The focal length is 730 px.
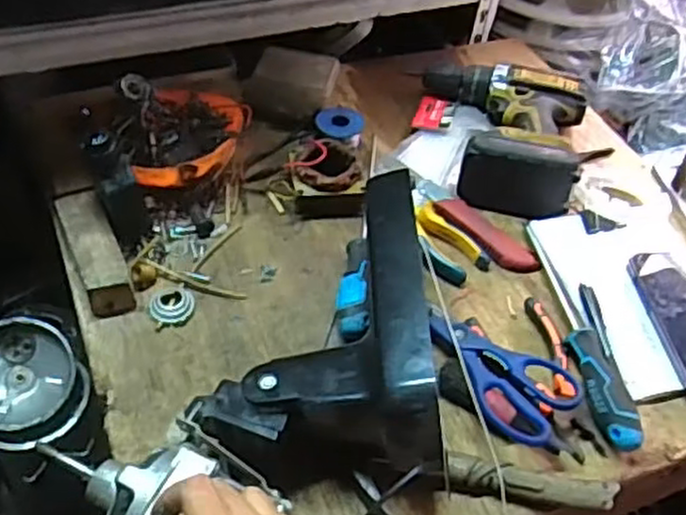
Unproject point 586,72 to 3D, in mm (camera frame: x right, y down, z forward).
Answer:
(349, -265, 1055)

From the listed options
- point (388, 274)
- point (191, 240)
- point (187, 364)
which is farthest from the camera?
point (191, 240)

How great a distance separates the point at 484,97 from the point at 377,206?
34.3 cm

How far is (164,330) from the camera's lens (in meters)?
0.643

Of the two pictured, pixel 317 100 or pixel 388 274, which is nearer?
pixel 388 274

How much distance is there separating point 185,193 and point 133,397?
0.239 meters

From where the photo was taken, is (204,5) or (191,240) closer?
(191,240)

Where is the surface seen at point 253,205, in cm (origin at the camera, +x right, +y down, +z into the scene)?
(-9.2, -5.4, 75.4)

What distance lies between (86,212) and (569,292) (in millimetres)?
461

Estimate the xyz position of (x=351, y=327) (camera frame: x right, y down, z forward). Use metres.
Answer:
(0.007, 0.061, 0.636)

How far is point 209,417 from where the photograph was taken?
525mm

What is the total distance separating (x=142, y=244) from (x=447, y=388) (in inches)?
12.36

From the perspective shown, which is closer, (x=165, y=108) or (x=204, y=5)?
(x=165, y=108)

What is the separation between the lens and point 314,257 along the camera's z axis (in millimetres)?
726

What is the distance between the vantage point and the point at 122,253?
656mm

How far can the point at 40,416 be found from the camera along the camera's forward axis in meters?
0.714

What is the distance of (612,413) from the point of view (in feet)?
1.952

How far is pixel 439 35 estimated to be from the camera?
108.7cm

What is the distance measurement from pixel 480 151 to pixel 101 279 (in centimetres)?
38.3

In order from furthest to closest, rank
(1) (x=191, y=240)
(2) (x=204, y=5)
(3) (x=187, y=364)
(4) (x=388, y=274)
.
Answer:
1. (2) (x=204, y=5)
2. (1) (x=191, y=240)
3. (3) (x=187, y=364)
4. (4) (x=388, y=274)

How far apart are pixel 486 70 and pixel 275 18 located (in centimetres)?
25.9

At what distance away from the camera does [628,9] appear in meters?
1.003

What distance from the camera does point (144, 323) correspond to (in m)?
0.647
